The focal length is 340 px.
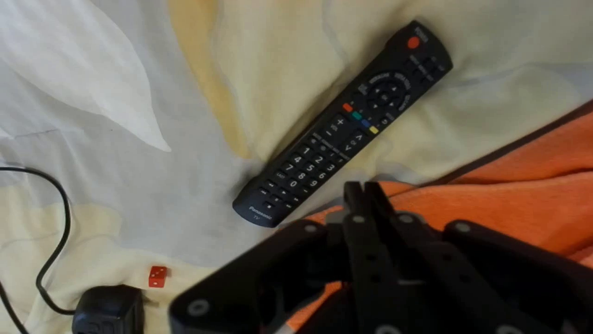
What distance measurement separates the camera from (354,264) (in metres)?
0.094

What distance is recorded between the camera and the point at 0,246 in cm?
36.1

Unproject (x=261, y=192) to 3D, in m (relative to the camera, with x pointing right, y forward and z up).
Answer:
(-0.032, 0.296, -0.021)

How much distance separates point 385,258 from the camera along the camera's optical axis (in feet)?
0.316

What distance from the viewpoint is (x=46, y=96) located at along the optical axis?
0.926 ft

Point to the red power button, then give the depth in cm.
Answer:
(413,42), 23.4 cm

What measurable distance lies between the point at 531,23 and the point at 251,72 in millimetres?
201

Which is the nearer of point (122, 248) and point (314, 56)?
point (314, 56)

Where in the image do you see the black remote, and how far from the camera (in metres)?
[320,144], 0.275 metres

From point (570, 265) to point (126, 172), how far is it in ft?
1.057

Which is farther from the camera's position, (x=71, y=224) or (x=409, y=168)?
(x=71, y=224)

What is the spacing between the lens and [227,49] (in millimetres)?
258

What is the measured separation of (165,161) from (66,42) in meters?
0.116

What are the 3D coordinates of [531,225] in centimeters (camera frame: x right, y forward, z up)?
(19.3, 28.2, -4.7)

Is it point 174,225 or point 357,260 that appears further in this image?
point 174,225

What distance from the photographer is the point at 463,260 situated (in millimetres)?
95

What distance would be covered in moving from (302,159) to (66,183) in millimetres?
228

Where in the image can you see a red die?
[157,276]

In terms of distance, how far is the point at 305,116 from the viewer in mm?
279

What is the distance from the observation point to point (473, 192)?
28.1 centimetres
